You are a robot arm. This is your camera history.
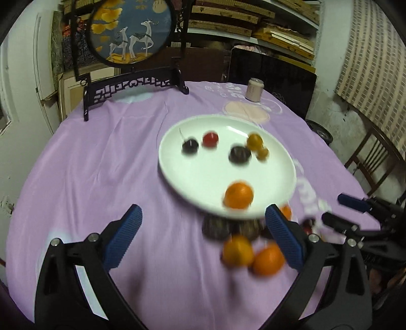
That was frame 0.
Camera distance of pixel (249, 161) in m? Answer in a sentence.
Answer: Seen from the camera, pixel (249, 161) lies at a depth of 0.305 meters.
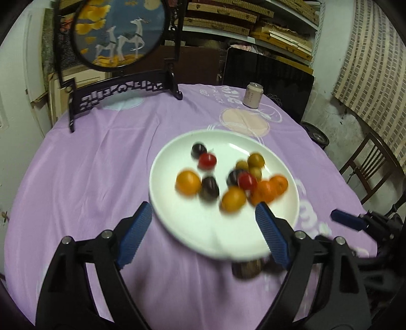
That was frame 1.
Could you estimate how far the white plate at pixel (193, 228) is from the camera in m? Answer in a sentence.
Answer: The white plate at pixel (193, 228) is at a depth of 0.201 meters.
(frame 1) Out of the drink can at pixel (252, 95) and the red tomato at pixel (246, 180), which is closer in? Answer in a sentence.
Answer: Of the drink can at pixel (252, 95) and the red tomato at pixel (246, 180), nearest the camera position is the red tomato.
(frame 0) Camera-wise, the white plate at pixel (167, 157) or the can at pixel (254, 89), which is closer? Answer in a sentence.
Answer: Between the white plate at pixel (167, 157) and the can at pixel (254, 89), the one closer to the camera is the white plate.
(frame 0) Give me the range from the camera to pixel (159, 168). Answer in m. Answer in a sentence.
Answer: From where the picture was taken, pixel (159, 168) is about 0.267 meters away.
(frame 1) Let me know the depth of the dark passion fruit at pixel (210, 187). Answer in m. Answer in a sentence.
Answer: Along the camera's viewing axis, the dark passion fruit at pixel (210, 187) is 0.221 meters out.
